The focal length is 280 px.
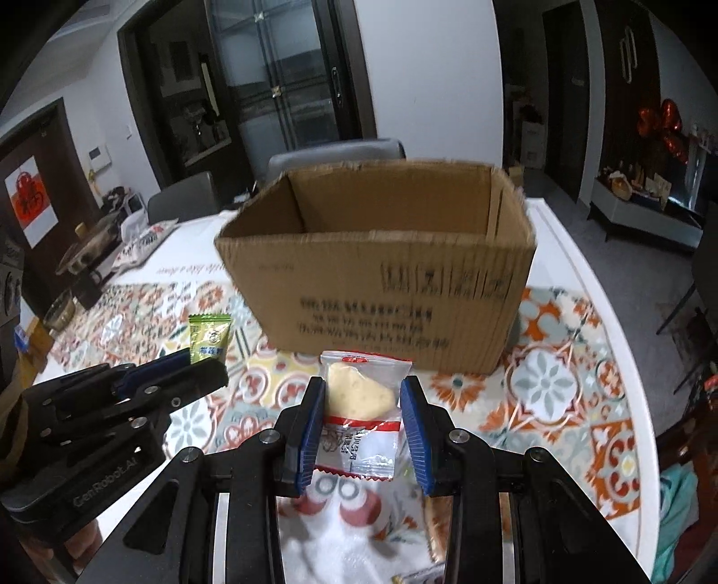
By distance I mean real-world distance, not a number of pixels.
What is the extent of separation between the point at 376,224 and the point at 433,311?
0.527 ft

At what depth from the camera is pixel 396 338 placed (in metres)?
0.223

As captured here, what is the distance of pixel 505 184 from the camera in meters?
0.195

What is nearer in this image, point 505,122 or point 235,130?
point 505,122

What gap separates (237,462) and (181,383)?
2.65 inches

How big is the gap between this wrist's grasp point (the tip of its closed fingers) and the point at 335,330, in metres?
0.112

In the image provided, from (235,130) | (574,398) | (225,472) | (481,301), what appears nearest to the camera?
(225,472)

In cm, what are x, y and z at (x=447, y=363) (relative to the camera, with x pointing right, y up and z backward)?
(7.5, -4.7, -23.4)

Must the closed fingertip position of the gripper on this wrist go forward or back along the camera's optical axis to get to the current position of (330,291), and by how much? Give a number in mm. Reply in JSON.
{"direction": "forward", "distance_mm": 69}

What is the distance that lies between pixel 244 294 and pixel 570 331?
34.8 cm

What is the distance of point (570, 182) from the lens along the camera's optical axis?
77.75 inches

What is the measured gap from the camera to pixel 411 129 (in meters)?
1.057

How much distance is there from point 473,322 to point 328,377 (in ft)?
0.387

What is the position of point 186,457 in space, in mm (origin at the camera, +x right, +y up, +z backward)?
(-53, -44, -61)

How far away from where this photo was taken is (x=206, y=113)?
7.059 feet

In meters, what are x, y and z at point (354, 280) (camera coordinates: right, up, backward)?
(-0.006, 0.019, -0.184)

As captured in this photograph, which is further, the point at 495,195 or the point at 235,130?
the point at 235,130

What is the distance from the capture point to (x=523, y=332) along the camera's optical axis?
26.8 cm

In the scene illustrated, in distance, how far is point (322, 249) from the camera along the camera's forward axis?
0.169 metres

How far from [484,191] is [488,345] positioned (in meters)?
0.156

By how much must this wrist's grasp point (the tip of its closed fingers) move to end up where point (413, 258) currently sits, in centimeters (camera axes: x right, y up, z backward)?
(2.8, 6.6, -2.8)

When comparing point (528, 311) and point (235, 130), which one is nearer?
point (528, 311)

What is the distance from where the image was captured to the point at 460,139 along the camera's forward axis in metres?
1.039

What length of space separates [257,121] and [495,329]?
1633mm

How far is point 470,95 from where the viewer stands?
872mm

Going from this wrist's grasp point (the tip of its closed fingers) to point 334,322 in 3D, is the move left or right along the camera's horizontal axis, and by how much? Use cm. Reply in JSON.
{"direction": "left", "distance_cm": 2.4}

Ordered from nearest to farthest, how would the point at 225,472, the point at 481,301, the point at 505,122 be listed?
the point at 225,472 < the point at 481,301 < the point at 505,122
